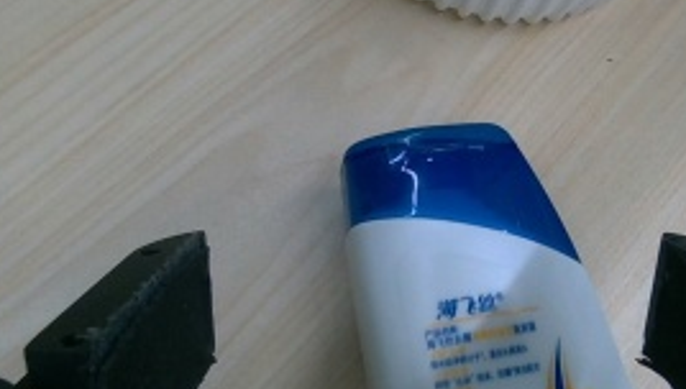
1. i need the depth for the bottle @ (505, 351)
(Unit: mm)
108 millimeters
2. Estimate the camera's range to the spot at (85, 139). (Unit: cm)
16 centimeters
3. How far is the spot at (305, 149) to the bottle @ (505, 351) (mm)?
82 millimeters
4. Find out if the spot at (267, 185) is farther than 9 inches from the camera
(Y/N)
N
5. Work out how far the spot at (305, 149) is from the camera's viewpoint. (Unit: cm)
16 centimeters
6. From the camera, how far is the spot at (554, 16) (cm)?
17 centimeters
